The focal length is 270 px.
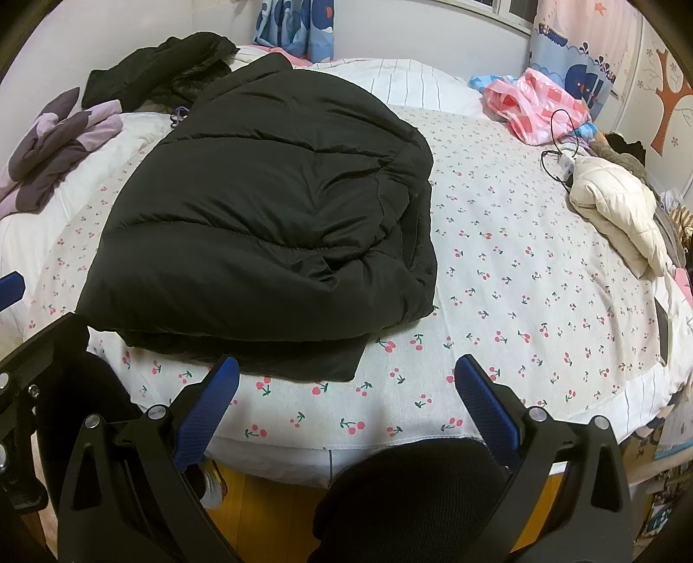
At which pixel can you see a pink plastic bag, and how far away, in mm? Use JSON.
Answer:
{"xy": [537, 108], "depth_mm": 690}

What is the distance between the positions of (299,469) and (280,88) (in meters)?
0.447

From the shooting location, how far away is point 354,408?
0.265 meters

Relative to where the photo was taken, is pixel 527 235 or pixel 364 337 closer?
pixel 364 337

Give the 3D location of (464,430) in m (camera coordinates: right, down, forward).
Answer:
(0.138, 0.168, 0.248)

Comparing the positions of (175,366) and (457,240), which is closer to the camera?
(175,366)

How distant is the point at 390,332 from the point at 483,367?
0.131 metres

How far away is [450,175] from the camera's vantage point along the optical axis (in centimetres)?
53.7

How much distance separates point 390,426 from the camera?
10.02 inches

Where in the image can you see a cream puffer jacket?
(614,203)

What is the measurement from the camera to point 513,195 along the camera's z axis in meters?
0.512

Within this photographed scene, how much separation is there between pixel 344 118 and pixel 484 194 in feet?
1.242

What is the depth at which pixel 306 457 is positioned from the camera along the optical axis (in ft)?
0.781

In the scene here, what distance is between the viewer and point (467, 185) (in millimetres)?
516

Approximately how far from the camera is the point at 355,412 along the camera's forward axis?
0.263 metres

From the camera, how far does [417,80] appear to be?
882mm

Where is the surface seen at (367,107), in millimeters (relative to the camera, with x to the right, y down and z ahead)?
(31, -227, 290)

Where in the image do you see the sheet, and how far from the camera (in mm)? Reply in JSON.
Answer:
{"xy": [520, 269], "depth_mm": 387}

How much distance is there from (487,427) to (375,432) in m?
0.199

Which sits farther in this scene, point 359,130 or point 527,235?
point 527,235

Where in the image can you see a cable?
[552, 131]
